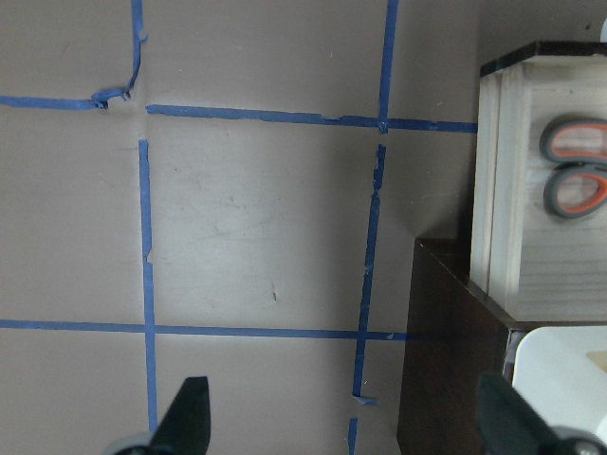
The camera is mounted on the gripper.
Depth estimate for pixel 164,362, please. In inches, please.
It's roughly 17.0 inches from the lens.

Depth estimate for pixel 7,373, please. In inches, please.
It's roughly 16.3 inches from the lens.

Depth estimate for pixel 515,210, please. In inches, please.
It's roughly 14.0 inches from the lens.

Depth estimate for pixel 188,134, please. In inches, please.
It's roughly 16.0 inches from the lens.

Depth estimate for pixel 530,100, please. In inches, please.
It's roughly 14.1 inches from the lens.

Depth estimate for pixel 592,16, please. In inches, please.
It's roughly 18.5 inches from the lens.

